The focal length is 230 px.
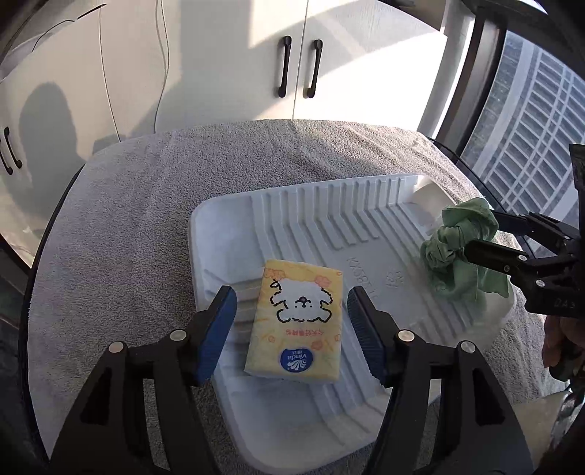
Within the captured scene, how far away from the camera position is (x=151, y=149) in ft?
0.89

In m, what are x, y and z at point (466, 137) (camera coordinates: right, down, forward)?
(0.539, -0.295, 0.487)

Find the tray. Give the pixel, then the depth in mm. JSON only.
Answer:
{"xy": [329, 205], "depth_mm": 211}

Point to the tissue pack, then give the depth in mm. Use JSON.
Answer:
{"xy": [298, 322], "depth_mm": 121}

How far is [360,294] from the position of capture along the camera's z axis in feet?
0.33

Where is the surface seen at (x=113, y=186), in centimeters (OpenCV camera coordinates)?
(-22.2, -5.9, 21.6)

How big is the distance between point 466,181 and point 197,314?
45.6 cm

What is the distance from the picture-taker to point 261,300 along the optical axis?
0.13m

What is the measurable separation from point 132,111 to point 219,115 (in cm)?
18.4

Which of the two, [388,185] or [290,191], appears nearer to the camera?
[290,191]

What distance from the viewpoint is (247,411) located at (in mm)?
91

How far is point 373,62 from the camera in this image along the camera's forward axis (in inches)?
14.15

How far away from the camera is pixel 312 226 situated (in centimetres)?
20.4

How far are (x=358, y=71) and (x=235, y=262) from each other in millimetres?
461

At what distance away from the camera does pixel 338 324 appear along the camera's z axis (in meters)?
0.12

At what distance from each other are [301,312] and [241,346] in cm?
4.6

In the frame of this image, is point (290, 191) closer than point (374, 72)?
Yes

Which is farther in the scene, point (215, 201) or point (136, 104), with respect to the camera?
point (136, 104)

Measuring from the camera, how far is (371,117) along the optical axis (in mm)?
473
